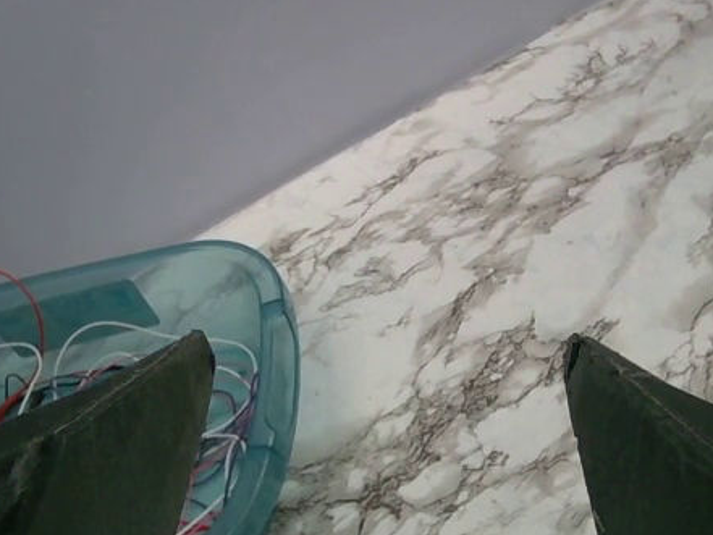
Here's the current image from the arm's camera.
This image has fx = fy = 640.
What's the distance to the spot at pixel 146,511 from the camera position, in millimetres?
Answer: 118 millimetres
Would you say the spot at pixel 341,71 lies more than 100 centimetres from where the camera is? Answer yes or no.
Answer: no
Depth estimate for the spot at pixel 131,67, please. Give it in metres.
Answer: 0.515 metres
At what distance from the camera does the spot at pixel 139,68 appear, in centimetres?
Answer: 51.8 centimetres
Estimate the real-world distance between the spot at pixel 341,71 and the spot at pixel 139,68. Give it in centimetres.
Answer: 18.3 centimetres
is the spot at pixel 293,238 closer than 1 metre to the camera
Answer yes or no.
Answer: yes
